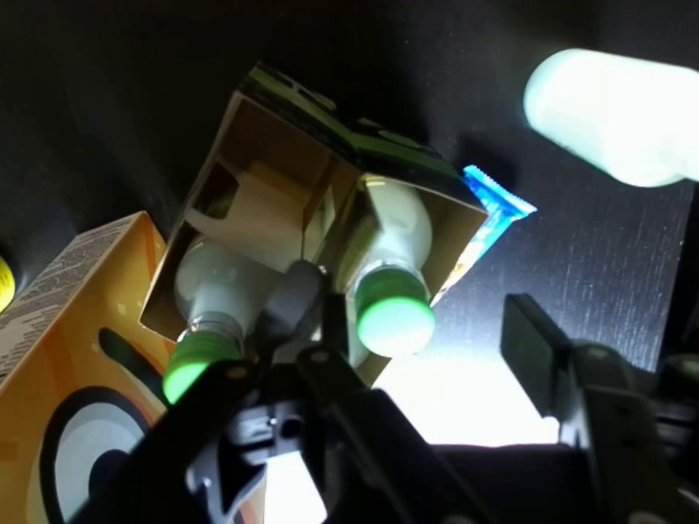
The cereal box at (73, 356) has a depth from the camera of 208 millimetres.
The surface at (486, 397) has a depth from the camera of 407 millimetres.
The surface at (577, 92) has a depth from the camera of 254 millimetres.
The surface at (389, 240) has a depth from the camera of 195 millimetres.
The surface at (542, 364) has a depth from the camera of 139 millimetres.
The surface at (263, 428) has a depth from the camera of 114 millimetres.
